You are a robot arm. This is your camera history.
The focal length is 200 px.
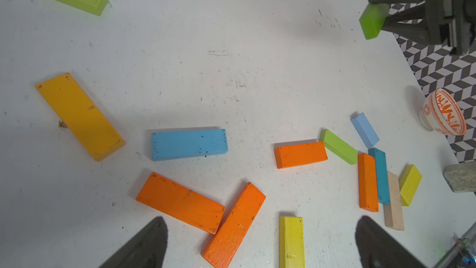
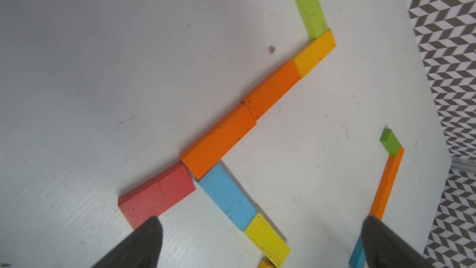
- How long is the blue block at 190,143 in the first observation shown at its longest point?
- I make the blue block at 190,143 in the first observation shown about 3.5 inches.
